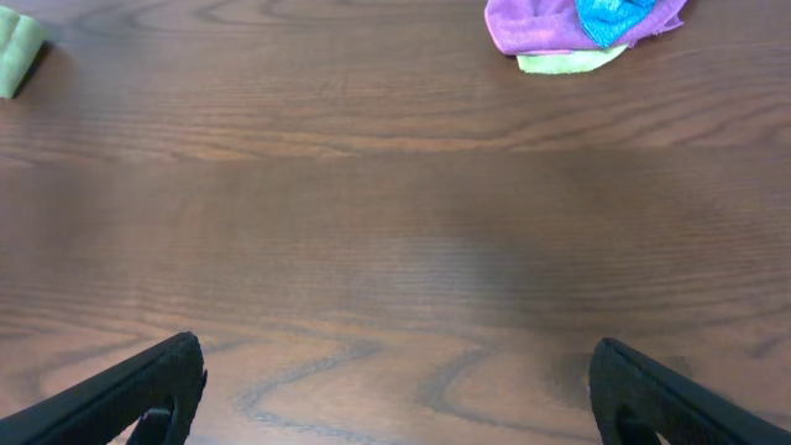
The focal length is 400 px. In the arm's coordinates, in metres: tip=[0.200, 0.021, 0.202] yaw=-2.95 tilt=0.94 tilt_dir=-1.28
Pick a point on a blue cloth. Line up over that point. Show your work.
Blue cloth: pixel (611, 17)
Going straight down, the gripper lands at: (435, 415)
Offset right in the image ≈ 0.177 m
Offset up in the image ≈ 0.322 m
Image right, in the arm's axes = (cos(yaw), sin(yaw)) = (cos(-2.95), sin(-2.95)) = (-0.982, -0.190)
Image up, in the arm's axes = (-sin(yaw), cos(yaw)) = (0.190, -0.982)
Move = offset right × image right + offset up × image up = 0.177 × (-0.982, -0.190) + 0.322 × (0.190, -0.982) = (-0.113, -0.350) m
New position = tip + move = (0.200, 0.021) + (-0.113, -0.350) = (0.087, -0.329) m
Distance to move = √((-0.113)² + (-0.350)²) = 0.368 m
Lined up already (within 0.02 m)? 0.368 ≥ 0.02, so no
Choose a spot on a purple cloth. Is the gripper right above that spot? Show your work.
Purple cloth: pixel (534, 25)
Going straight down, the gripper lands at: (435, 415)
Offset right in the image ≈ 0.114 m
Offset up in the image ≈ 0.340 m
Image right, in the arm's axes = (cos(yaw), sin(yaw)) = (cos(-2.95), sin(-2.95)) = (-0.982, -0.190)
Image up, in the arm's axes = (-sin(yaw), cos(yaw)) = (0.190, -0.982)
Move = offset right × image right + offset up × image up = 0.114 × (-0.982, -0.190) + 0.340 × (0.190, -0.982) = (-0.047, -0.356) m
New position = tip + move = (0.200, 0.021) + (-0.047, -0.356) = (0.153, -0.335) m
Distance to move = √((-0.047)² + (-0.356)²) = 0.359 m
Lined up (within 0.02 m)? 0.359 ≥ 0.02, so no
